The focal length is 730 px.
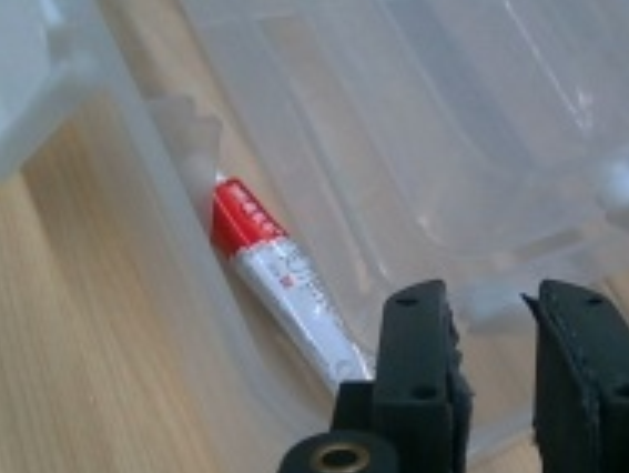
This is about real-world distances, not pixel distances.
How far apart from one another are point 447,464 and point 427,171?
0.740 ft

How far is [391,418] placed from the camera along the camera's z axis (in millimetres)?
76

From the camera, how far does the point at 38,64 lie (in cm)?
19.8

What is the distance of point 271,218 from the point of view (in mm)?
260

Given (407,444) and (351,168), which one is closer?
(407,444)

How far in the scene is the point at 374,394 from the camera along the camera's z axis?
79mm

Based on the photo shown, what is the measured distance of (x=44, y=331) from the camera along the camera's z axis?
245 millimetres

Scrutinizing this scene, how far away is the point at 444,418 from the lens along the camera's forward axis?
0.07 meters

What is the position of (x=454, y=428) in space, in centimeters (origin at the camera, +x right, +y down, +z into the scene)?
(1.6, 2.1, 7.8)

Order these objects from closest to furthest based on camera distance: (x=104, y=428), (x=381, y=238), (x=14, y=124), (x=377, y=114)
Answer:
(x=14, y=124) < (x=104, y=428) < (x=381, y=238) < (x=377, y=114)

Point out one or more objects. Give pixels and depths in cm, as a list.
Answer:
- red-and-white tube (281, 268): 24.8 cm

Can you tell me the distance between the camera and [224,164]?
293 millimetres

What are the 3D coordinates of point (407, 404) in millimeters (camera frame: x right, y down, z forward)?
(10, 18, 76)

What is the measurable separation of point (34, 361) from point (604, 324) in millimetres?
195

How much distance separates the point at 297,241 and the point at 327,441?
0.21m

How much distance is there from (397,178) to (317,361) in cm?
9.0

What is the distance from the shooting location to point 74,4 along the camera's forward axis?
7.56 inches

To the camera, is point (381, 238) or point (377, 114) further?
point (377, 114)
